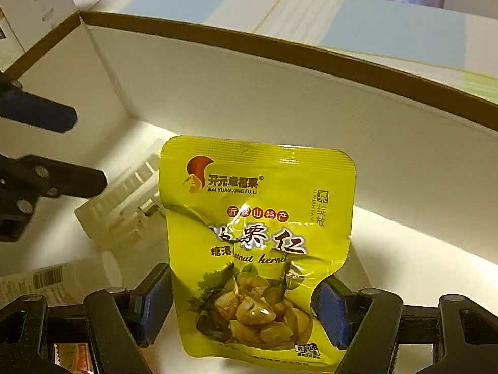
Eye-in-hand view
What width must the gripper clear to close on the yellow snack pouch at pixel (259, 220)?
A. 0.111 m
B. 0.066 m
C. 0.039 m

B

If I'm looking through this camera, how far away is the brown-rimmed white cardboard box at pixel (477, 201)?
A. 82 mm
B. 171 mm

B

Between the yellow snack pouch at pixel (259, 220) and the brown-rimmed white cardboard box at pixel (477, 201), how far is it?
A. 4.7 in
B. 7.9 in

A

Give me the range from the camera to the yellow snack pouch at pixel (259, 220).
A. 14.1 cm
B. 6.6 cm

A

